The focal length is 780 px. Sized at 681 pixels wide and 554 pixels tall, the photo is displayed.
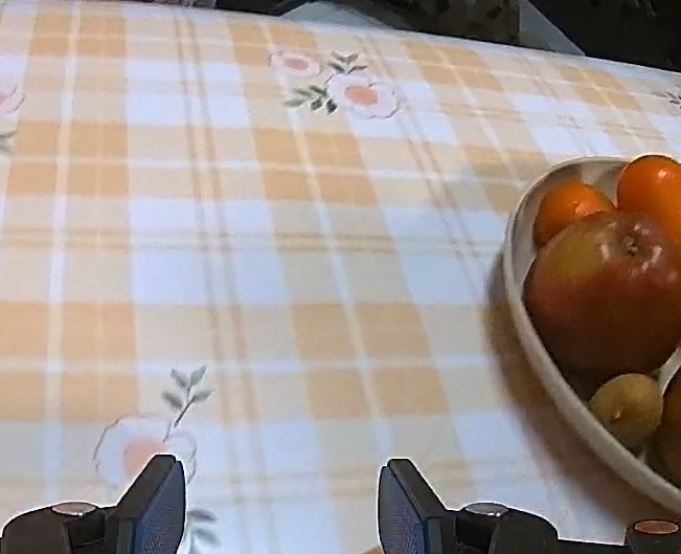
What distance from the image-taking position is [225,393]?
248 mm

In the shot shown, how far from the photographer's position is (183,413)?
0.783ft

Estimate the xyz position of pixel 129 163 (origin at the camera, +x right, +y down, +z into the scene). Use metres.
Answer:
(-0.086, -0.047, 0.311)

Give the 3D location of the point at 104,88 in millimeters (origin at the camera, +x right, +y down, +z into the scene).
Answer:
(-108, -88, 342)

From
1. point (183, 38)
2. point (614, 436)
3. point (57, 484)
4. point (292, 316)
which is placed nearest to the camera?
point (57, 484)

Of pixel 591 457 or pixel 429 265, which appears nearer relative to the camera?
pixel 591 457

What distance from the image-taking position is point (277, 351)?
0.265m

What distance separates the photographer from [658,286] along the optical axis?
25.5cm

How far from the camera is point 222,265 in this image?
28.6cm

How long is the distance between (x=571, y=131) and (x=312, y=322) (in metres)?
0.220

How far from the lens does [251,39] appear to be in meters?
0.403

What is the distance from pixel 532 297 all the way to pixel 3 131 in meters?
0.224

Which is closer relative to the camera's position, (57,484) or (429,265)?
(57,484)

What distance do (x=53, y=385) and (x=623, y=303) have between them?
0.189 m

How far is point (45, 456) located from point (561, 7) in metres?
1.263

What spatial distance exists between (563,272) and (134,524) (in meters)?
0.192

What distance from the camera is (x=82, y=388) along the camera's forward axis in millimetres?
234

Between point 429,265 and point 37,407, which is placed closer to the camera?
point 37,407

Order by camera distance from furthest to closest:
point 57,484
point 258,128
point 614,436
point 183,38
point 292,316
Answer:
1. point 183,38
2. point 258,128
3. point 292,316
4. point 614,436
5. point 57,484

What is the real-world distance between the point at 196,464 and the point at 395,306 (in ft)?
0.337

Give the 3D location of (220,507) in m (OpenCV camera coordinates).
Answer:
(-0.035, 0.067, 0.221)

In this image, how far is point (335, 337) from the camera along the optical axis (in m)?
0.275

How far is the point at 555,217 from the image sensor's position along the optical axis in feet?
1.022
